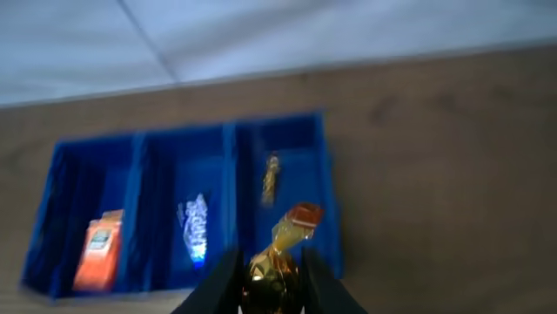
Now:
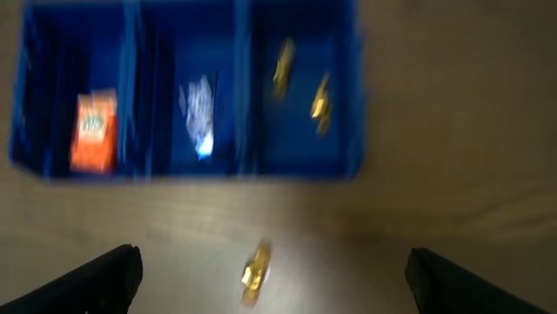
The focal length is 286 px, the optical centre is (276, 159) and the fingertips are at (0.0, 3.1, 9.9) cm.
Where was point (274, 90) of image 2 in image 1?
[263, 199]
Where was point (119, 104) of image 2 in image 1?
[124, 221]
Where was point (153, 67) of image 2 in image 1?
[155, 189]
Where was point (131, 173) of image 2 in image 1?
[130, 288]
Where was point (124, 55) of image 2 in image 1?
[131, 177]
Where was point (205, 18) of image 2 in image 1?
[200, 145]
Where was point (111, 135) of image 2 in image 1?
[114, 252]
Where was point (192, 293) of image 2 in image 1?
out of view
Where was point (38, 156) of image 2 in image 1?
[46, 278]
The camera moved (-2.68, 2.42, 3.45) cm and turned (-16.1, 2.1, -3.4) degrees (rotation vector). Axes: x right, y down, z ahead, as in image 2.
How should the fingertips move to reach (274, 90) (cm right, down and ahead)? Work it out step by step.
Same point in image 1: (263, 199)
Lens distortion: small
Without the rotation = (263, 199) rotated by (16.1, -2.1, 3.4) degrees = (252, 117)
Shift in y = 117 - 90 = 27 px
Pixels from centre = 117 - 159 = -42 px
Depth = (focal length * move down - pixels from centre * move ahead) / shift = (286 * 2.42 - (-42) * 3.45) / 27 = (692.12 - (-144.9)) / 27 = 837.02 / 27 = 31.0 cm
Right of the camera = (x - centre x) * depth / focal length = (274 - 276) * 31.0 / 286 = -0.2 cm
Down from the camera = (y - centre y) * depth / focal length = (90 - 159) * 31.0 / 286 = -7.5 cm
Offset = (right, down, depth) - fingertips = (-0.2, -7.5, 31.0) - (0.0, 3.1, 9.9) = (-0.2, -10.6, 21.1) cm
Would closing now pinch that exact spot? no
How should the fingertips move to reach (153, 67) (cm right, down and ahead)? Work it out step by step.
Same point in image 1: (155, 189)
Lens distortion: small
Without the rotation = (155, 189) rotated by (16.1, -2.1, 3.4) degrees = (141, 100)
Shift in y = 100 - 67 = 33 px
Pixels from centre = 100 - 159 = -59 px
Depth = (focal length * move down - pixels from centre * move ahead) / shift = (286 * 2.42 - (-59) * 3.45) / 33 = (692.12 - (-203.55)) / 33 = 895.67 / 33 = 27.1 cm
Right of the camera = (x - centre x) * depth / focal length = (153 - 276) * 27.1 / 286 = -11.7 cm
Down from the camera = (y - centre y) * depth / focal length = (67 - 159) * 27.1 / 286 = -8.7 cm
Offset = (right, down, depth) - fingertips = (-11.7, -8.7, 27.1) - (0.0, 3.1, 9.9) = (-11.7, -11.8, 17.2) cm
Would closing now pinch that exact spot? no
